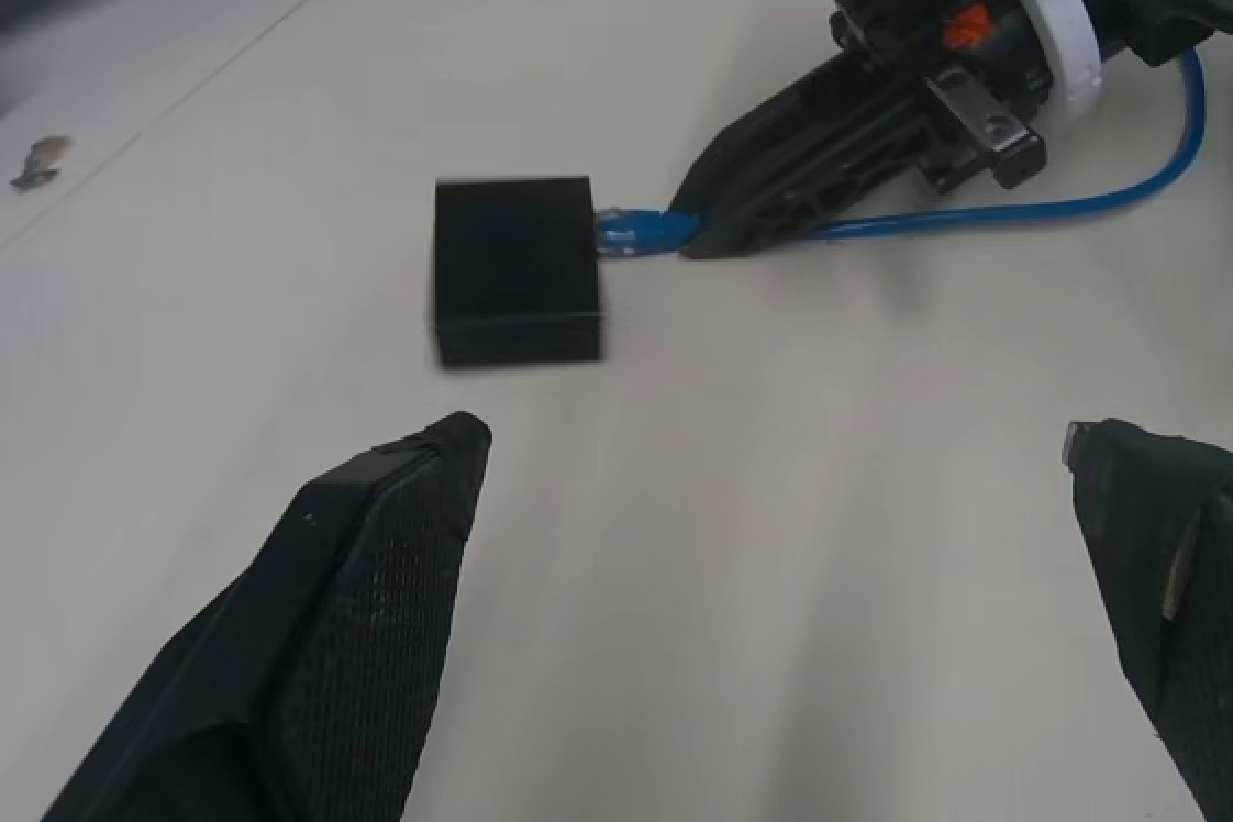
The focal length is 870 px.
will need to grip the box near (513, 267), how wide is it 44 millimetres wide.
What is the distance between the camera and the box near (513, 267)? 237 millimetres from the camera.
